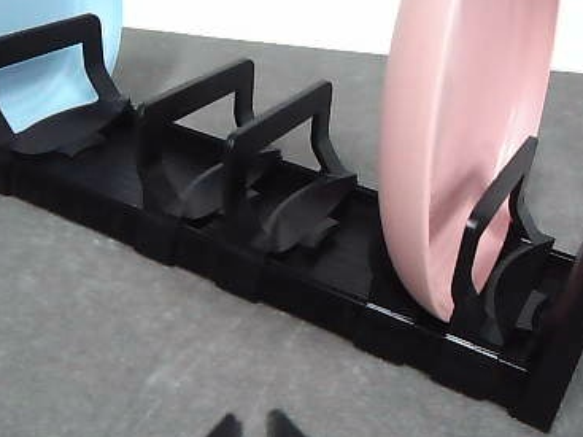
<question>Work out which of the point at 132,342 and the point at 104,207 is closer to the camera.</question>
<answer>The point at 132,342</answer>
<question>Tell me the distance between the point at 145,145 and the point at 64,97. No need to be exact.</question>
<answer>138 millimeters</answer>
<question>What's the depth of the point at 172,170 in this frame? No need to be exact.</question>
<answer>420 millimeters</answer>
<question>Which one is closer to the lens, the point at 145,145 or the point at 72,137, in this image?</question>
<answer>The point at 145,145</answer>
<question>What's the camera depth reading for the point at 7,145? No need to be exact.</question>
<answer>401 millimeters</answer>
<question>is the point at 64,97 closer than 300 millimeters to the camera</question>
<answer>No</answer>
